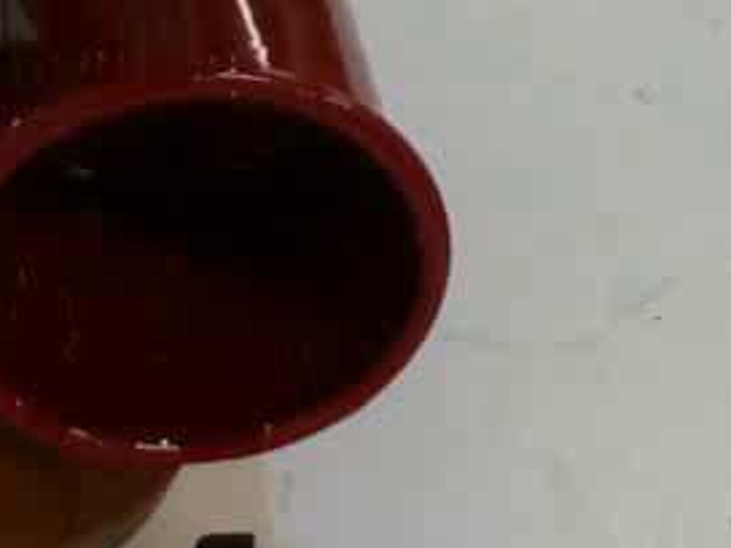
### Any red mug in view?
Yes.

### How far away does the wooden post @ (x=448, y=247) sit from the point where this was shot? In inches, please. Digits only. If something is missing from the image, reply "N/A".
N/A

